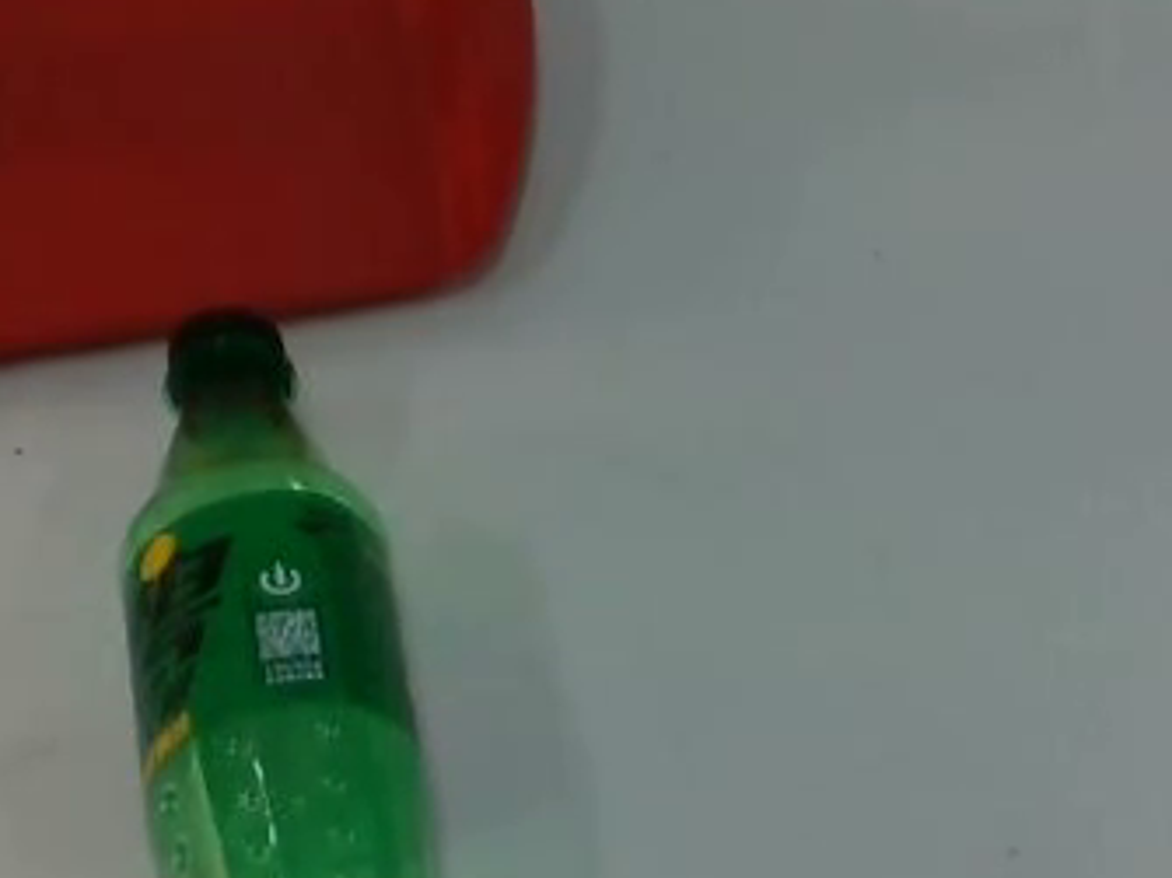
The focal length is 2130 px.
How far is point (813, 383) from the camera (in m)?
0.557
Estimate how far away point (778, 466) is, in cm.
53.9
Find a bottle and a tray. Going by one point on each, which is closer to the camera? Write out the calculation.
Bottle: pixel (260, 610), depth ≈ 43.6 cm
Tray: pixel (50, 85), depth ≈ 64.8 cm
Depths: 43.6 < 64.8
Answer: bottle
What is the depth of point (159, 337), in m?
0.576
